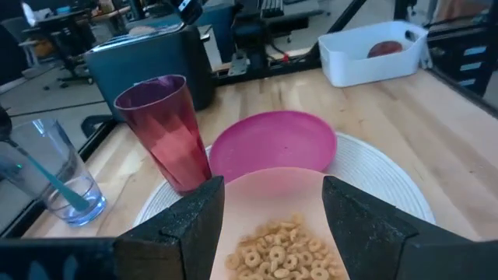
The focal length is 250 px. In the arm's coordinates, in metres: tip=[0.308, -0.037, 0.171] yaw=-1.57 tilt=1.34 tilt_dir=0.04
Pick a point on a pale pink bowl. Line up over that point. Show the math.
Pale pink bowl: at (284, 225)
Going straight down, the gripper lands: below the image
Error right in the image ≈ -0.002 m
Error up in the image ≈ 0.099 m
Image right, in the arm's axes = (cos(yaw), sin(yaw)) = (cos(-1.57), sin(-1.57)) = (0.001, -1.000)
Image up, in the arm's axes = (-sin(yaw), cos(yaw)) = (1.000, 0.001)
Move = error right × image right + error up × image up = -0.002 × (0.001, -1.000) + 0.099 × (1.000, 0.001) = (0.099, 0.002) m
New position = tip + move = (0.308, -0.037) + (0.099, 0.002) = (0.407, -0.035) m
Length of the move = √(0.099² + 0.002²) = 0.099 m
Lined up already (within 0.02 m)? 0.099 ≥ 0.02, so no
